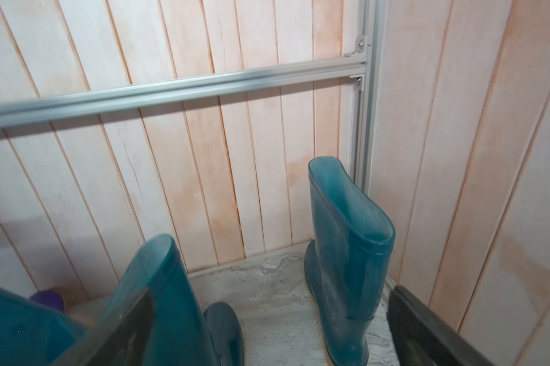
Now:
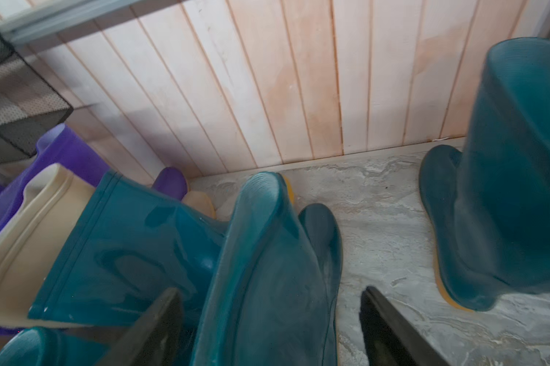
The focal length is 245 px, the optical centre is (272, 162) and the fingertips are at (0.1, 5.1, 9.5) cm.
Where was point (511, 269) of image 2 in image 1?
[349, 304]
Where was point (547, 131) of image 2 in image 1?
[341, 208]
